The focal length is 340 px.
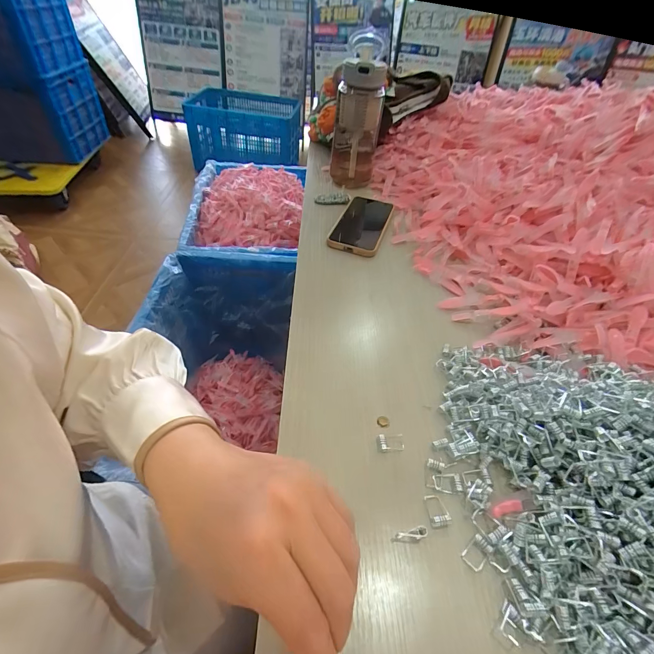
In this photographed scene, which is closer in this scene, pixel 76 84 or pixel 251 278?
pixel 251 278

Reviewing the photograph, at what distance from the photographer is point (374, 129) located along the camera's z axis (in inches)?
23.57

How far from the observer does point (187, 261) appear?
3.327ft

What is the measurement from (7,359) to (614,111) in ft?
2.975

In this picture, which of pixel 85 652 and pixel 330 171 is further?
pixel 330 171

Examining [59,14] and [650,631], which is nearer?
[650,631]

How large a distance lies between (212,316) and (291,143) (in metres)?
1.449

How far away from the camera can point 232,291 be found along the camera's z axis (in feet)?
3.563

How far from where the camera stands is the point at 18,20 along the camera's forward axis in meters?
1.460

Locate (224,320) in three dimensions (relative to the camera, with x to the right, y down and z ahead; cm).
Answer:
(-32.7, -2.1, 108.9)

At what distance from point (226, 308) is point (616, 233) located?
0.950m

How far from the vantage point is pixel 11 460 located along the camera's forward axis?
190 millimetres

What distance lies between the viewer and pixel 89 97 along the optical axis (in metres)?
1.876

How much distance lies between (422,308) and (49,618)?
0.468 m

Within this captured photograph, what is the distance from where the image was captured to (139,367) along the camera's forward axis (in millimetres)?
291

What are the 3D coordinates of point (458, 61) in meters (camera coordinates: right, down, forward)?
(0.863, -1.740, 2.247)

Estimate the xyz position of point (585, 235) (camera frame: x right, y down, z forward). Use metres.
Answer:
(0.341, -0.121, 0.453)

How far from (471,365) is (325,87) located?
0.653 meters

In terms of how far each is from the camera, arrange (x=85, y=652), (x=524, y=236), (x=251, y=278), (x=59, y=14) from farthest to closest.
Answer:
1. (x=59, y=14)
2. (x=251, y=278)
3. (x=524, y=236)
4. (x=85, y=652)

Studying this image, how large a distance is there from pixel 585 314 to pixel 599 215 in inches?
6.54

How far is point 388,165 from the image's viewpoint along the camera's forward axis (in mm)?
655

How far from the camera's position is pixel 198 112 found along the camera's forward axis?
2.055 meters

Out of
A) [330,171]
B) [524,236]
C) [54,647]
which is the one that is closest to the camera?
[54,647]
